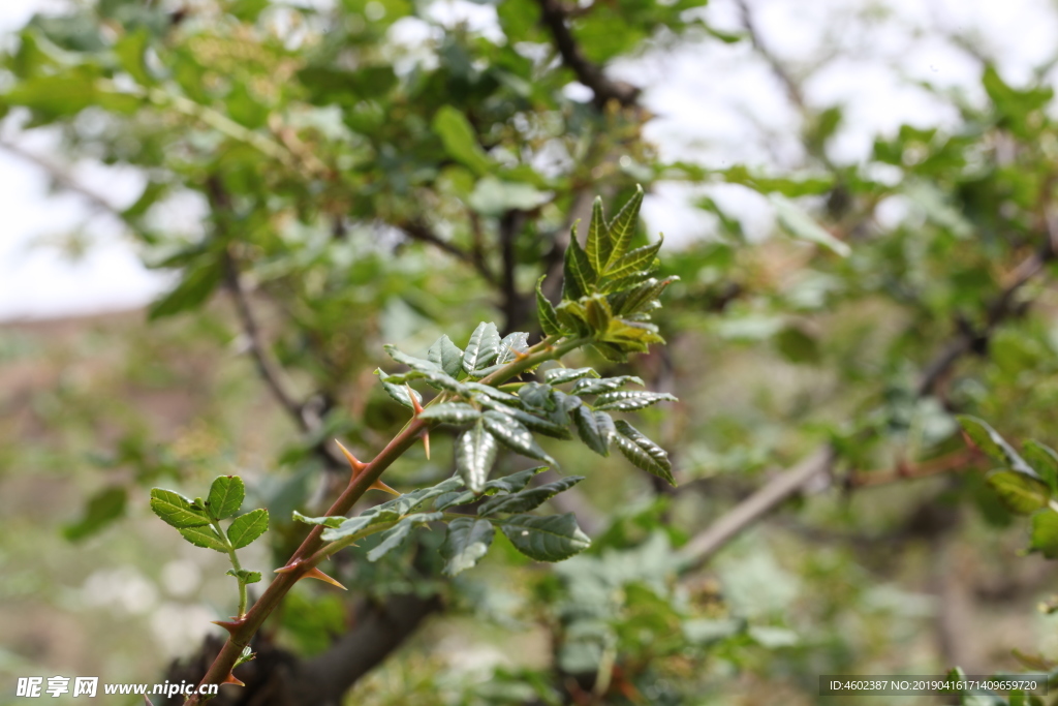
3D distance between the small leaf sprig at (x=211, y=527) and the twig at (x=828, y=453): 49.3 cm
distant one of the serrated leaf at (x=527, y=497), the twig at (x=828, y=453): the twig
